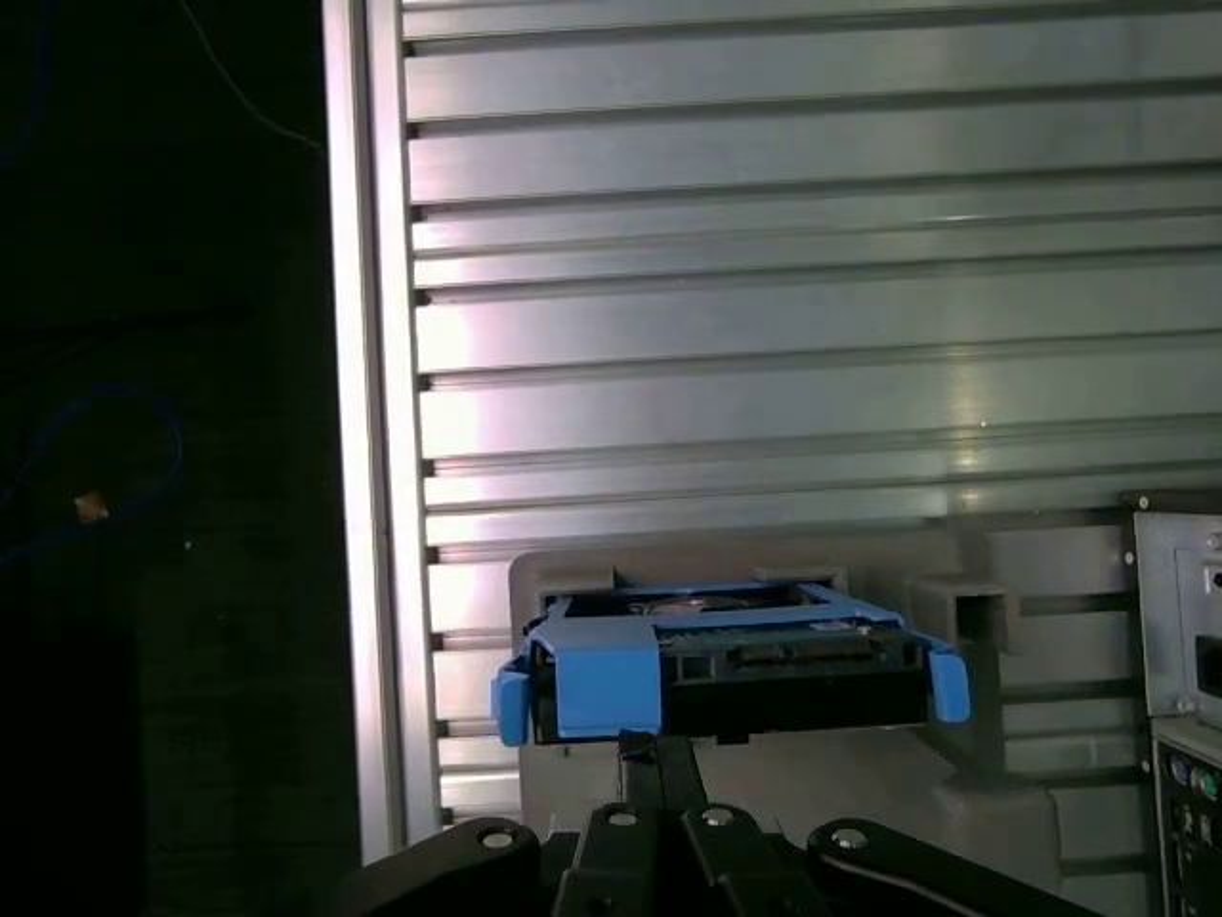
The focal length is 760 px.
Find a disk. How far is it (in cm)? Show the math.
Pixel: (736, 660)
Opposite edges: (497, 672), (957, 651)
Apparent size = √((957 - 497)² + (672 - 651)²) = 460 px
Physical size ≈ 11.6 cm
Distance from the camera = focal length · physical size / apparent size = 760 · 11.6 / 460 = 19.2 cm
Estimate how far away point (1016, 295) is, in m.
0.349
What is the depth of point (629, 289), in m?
0.350
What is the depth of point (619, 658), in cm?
18.7
